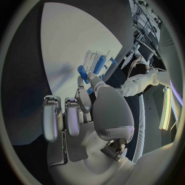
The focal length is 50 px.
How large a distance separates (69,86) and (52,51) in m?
0.122

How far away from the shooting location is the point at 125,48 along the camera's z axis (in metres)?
0.310

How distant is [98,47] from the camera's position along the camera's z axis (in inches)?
5.38

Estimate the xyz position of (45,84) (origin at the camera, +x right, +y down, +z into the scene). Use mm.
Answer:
(-110, -14, 97)

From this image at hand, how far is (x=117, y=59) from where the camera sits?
385 millimetres

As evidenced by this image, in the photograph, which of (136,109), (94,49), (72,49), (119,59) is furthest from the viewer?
(136,109)

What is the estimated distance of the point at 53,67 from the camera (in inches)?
3.40

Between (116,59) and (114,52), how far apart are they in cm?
14.3

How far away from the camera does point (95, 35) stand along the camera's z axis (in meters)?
0.099

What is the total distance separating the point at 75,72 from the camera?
6.02 inches

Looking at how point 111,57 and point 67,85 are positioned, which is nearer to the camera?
point 67,85

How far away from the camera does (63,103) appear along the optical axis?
0.223m

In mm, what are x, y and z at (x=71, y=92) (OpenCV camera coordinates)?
(-84, -1, 215)

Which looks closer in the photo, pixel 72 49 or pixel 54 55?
pixel 54 55

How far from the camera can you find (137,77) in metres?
0.291

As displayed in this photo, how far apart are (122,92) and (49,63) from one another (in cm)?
40.4
